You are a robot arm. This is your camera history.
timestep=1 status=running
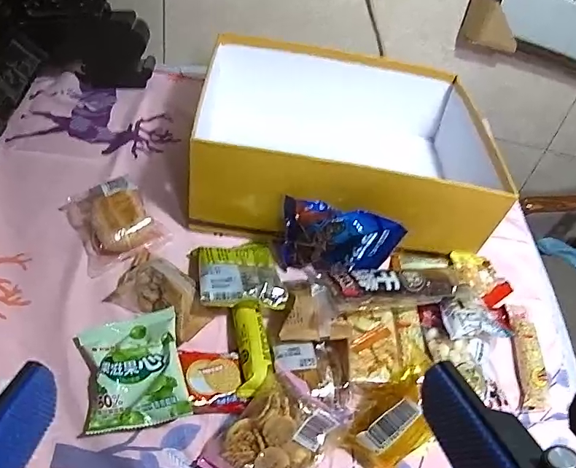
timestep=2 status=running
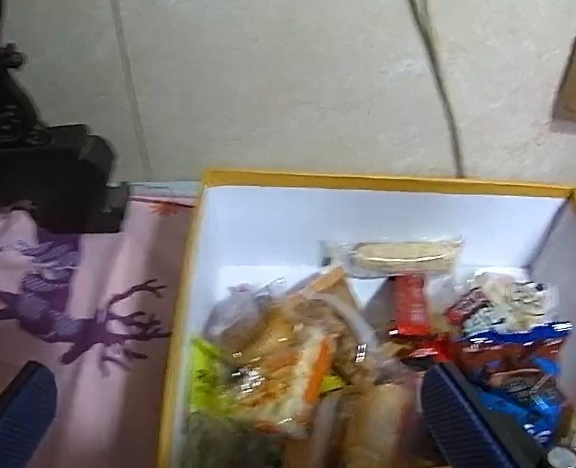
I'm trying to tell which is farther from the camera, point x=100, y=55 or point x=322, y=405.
point x=100, y=55
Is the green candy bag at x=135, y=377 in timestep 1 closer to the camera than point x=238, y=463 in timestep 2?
nope
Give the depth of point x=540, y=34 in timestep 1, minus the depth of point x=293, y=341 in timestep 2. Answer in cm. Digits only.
32.8
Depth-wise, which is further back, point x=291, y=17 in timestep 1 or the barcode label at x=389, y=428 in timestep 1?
point x=291, y=17 in timestep 1
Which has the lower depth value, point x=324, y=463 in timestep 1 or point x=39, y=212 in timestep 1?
point x=324, y=463 in timestep 1
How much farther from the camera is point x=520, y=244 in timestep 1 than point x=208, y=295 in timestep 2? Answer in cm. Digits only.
20.1
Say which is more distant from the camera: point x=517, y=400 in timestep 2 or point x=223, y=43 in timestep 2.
point x=223, y=43 in timestep 2
